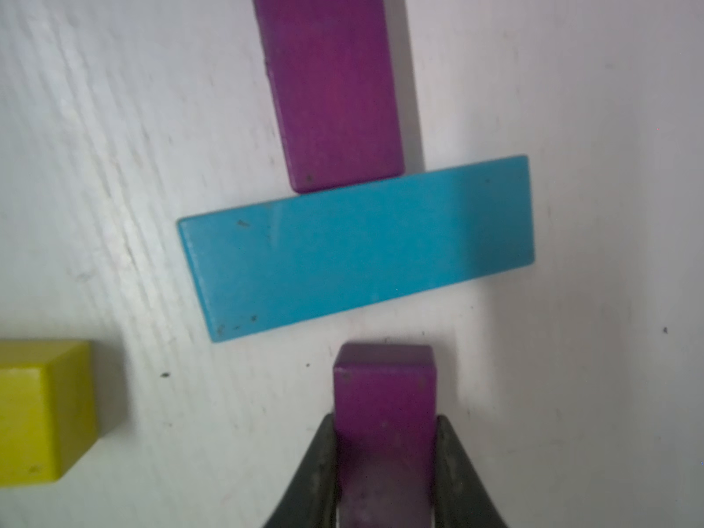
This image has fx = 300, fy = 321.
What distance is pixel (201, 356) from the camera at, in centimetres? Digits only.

9.2

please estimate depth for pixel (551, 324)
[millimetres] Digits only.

104

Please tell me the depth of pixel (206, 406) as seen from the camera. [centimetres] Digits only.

9.5

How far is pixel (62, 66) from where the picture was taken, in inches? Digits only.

3.1

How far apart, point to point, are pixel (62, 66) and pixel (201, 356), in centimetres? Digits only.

7.6

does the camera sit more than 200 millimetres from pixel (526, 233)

No.

